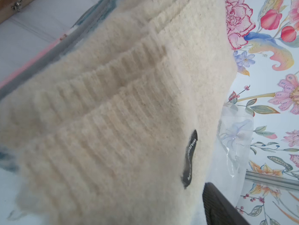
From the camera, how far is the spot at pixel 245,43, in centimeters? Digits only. 37.4
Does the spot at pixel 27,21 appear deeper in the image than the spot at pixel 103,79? yes
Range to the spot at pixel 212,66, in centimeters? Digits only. 20.5
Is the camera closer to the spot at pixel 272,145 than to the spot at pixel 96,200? no
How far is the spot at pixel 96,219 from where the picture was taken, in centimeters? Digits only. 6.9
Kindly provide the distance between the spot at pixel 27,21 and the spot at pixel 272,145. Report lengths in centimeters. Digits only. 82.6
